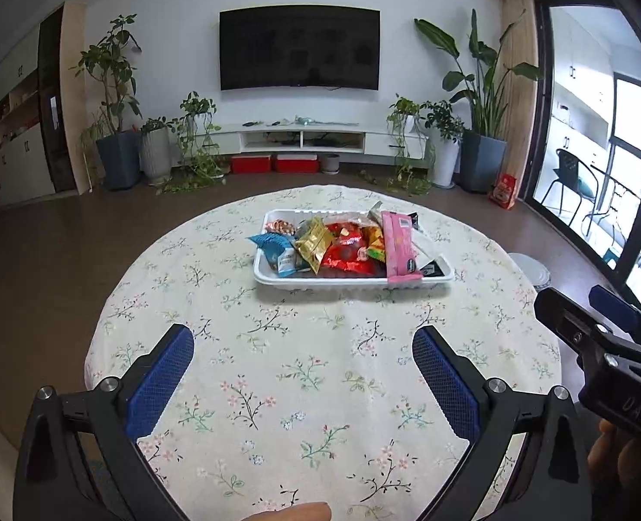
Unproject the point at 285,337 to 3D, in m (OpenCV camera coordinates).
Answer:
(-0.039, 0.087, 0.291)

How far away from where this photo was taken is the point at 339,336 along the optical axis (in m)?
0.296

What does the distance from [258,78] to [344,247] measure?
7.074 ft

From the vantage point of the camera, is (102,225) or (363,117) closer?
(102,225)

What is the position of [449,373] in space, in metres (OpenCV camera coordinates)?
(0.044, 0.038, 0.077)

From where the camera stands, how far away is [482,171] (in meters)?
1.968

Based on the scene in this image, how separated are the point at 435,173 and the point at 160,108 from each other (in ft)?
8.305

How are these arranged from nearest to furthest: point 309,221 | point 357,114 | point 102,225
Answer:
point 309,221
point 102,225
point 357,114

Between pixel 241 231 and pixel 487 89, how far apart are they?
2347 mm

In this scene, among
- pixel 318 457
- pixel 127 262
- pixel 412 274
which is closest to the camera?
pixel 318 457

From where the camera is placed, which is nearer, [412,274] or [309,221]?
[412,274]

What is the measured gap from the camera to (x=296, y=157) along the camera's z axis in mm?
2115

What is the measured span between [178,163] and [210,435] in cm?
237.0

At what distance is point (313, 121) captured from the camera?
2.067 meters

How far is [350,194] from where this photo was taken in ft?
2.024

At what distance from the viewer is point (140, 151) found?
1.797 m

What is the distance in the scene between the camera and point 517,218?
180.2cm

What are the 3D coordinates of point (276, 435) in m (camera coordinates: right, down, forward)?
(-0.035, 0.154, 0.198)

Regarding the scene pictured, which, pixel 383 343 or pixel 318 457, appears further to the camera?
pixel 383 343

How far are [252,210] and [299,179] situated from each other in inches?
63.08

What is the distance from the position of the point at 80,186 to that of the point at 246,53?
2.142m

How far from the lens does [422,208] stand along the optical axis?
0.588 m

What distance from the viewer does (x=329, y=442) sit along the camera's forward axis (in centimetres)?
19.5
